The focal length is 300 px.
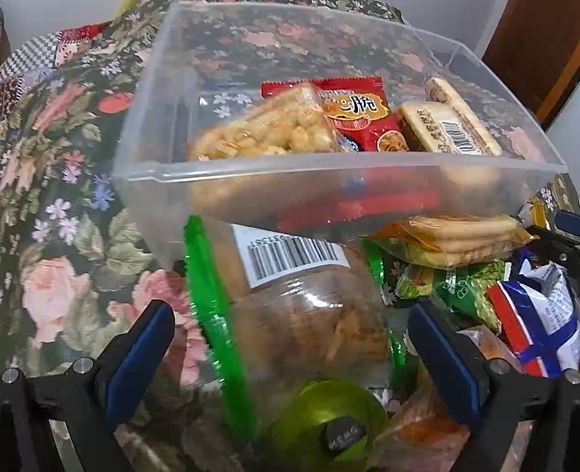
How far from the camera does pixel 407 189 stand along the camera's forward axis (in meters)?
0.12

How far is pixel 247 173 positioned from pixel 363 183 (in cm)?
4.4

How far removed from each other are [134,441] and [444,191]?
180 millimetres

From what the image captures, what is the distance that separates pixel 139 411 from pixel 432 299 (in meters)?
0.15

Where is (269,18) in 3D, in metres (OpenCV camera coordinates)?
(-0.015, -0.149, 0.167)

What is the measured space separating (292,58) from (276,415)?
0.739 ft

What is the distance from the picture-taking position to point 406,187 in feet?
0.38

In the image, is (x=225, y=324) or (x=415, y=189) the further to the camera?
(x=415, y=189)

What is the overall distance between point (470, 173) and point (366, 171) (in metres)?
0.06

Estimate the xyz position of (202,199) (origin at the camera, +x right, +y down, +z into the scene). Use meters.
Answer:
(-0.029, -0.012, 0.096)

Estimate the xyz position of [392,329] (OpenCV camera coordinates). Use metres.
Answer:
(0.052, 0.048, 0.142)

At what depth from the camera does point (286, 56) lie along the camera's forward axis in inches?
7.78

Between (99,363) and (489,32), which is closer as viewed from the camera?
(99,363)

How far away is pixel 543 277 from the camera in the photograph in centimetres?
13.1

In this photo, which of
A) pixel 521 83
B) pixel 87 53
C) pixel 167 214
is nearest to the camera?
pixel 167 214

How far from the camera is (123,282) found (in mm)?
136

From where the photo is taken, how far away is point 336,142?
11.8 centimetres

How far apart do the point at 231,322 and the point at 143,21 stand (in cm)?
48.1

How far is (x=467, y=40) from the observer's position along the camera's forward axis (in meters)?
1.54

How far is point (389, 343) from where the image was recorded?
0.11 m

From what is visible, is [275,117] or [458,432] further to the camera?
[275,117]

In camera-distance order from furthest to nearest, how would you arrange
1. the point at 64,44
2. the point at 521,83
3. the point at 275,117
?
the point at 521,83 → the point at 64,44 → the point at 275,117

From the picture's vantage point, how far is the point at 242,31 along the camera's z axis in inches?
6.78
